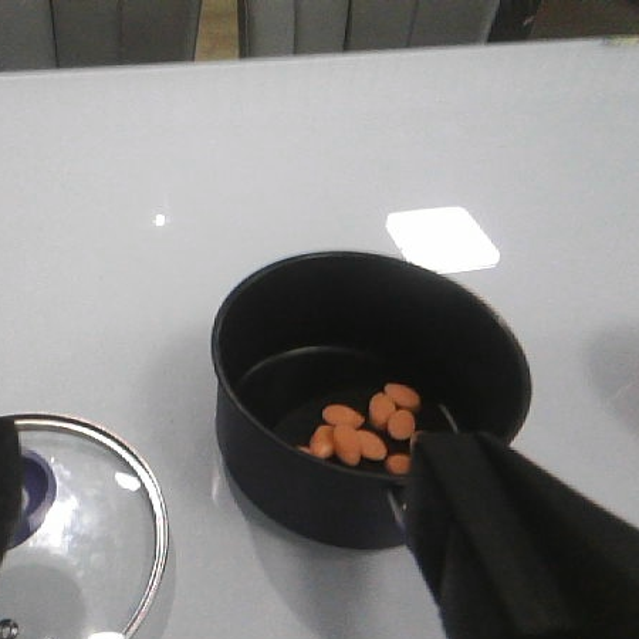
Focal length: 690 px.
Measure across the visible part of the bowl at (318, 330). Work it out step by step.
Physical size: about 17.3 cm
Edges: (240, 488), (458, 284)
Size in pixels = sqrt((458 - 240)^2 + (488 - 284)^2) = 299 px
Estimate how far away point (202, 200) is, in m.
0.622
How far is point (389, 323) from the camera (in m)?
0.447
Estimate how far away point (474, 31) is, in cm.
122.8
